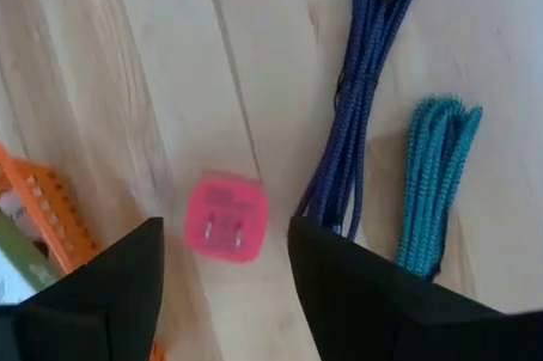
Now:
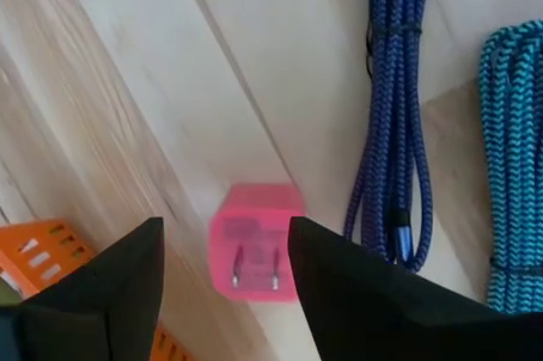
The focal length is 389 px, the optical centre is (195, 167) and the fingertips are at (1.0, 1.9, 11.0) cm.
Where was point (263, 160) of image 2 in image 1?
[240, 157]
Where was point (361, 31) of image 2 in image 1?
[336, 71]
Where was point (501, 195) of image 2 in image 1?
[409, 219]
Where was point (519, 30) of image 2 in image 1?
[441, 101]
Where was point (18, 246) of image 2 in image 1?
[24, 176]
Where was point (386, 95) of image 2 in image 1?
[344, 126]
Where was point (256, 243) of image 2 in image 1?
[227, 214]
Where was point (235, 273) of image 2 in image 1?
[204, 233]
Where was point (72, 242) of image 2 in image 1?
[60, 189]
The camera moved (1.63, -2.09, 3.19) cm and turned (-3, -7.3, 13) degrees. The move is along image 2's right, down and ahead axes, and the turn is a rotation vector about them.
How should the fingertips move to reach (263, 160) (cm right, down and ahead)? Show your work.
In image 1: (240, 157)
Lens distortion: small
Without the rotation = (240, 157) rotated by (3, 7.3, -13) degrees = (285, 120)
Shift in y = 120 - 160 = -40 px
Pixels from centre = 120 - 167 = -47 px
Depth = (focal length * move down - pixels from centre * move ahead) / shift = (389 * (-2.09) - (-47) * 3.19) / (-40) = (-813.01 - (-149.93)) / (-40) = -663.08 / (-40) = 16.6 cm
Right of the camera = (x - centre x) * depth / focal length = (263 - 195) * 16.6 / 389 = 2.9 cm
Down from the camera = (y - centre y) * depth / focal length = (160 - 167) * 16.6 / 389 = -0.3 cm
From the fingertips = (right, down, depth) - fingertips = (2.9, -0.3, 16.6) - (1.0, 1.9, 11.0) = (1.9, -2.2, 5.6) cm
Between the fingers? no
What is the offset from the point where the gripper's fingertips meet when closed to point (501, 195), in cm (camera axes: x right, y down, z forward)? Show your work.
In image 1: (409, 219)
Lens distortion: small
Without the rotation = (409, 219) rotated by (3, 7.3, -13) degrees = (482, 143)
Shift in y = 143 - 195 = -52 px
Pixels from centre = 143 - 167 = -24 px
Depth = (focal length * move down - pixels from centre * move ahead) / shift = (389 * (-2.09) - (-24) * 3.19) / (-52) = (-813.01 - (-76.56)) / (-52) = -736.45 / (-52) = 14.2 cm
Right of the camera ≈ 11.4 cm
Down from the camera ≈ 1.0 cm
From the fingertips = (right, down, depth) - fingertips = (11.4, 1.0, 14.2) - (1.0, 1.9, 11.0) = (10.4, -0.9, 3.2) cm
Between the fingers? no
